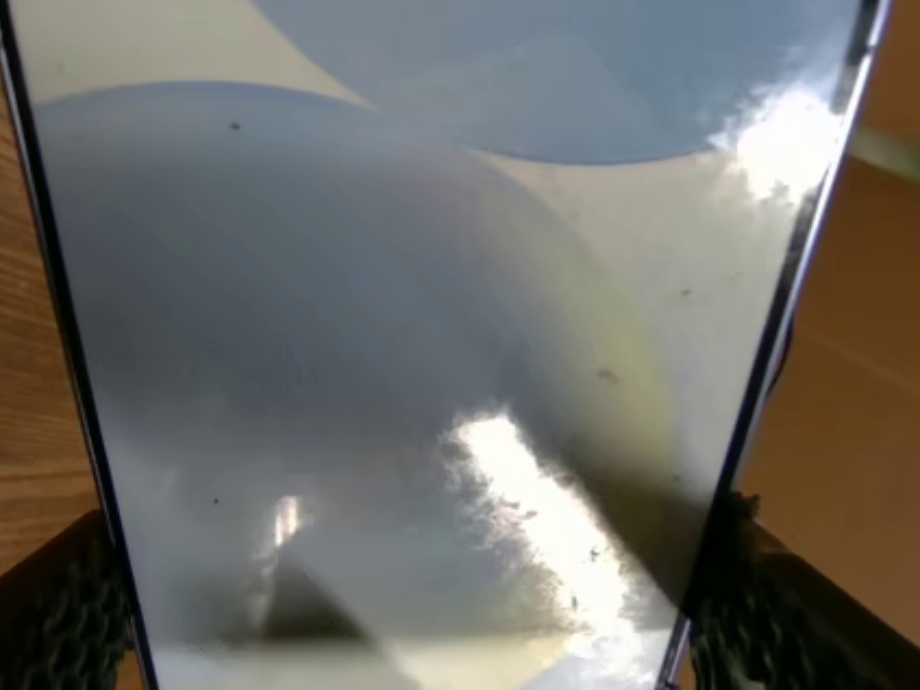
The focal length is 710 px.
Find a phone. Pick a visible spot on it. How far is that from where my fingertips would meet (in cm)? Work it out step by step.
Where the fingertips would meet: pixel (377, 550), depth ≈ 9.5 cm
Phone: pixel (433, 138), depth ≈ 6.3 cm
Forward = object depth − fingertip depth = 6.3 − 9.5 = -3.2 cm
Right of the fingertips ≈ 0.5 cm
Down from the fingertips ≈ -4.8 cm
Distance = √(forward² + right² + down²) = √((-3.2)² + 0.5² + (-4.8)²) = 5.8 cm
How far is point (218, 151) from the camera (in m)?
0.07
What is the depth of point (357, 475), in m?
0.08
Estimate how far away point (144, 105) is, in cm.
6.3
